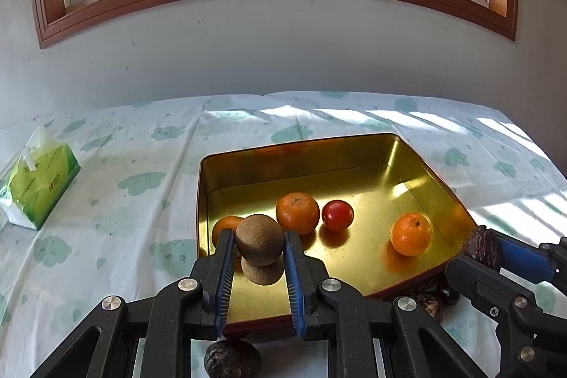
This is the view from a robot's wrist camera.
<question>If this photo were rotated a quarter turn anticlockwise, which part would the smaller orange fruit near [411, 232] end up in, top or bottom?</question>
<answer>top</answer>
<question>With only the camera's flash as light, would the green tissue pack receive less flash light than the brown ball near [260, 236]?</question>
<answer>yes</answer>
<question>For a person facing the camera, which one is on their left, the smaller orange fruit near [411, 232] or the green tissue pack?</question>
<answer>the smaller orange fruit</answer>
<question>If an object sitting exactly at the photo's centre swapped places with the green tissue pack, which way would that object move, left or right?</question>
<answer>left</answer>
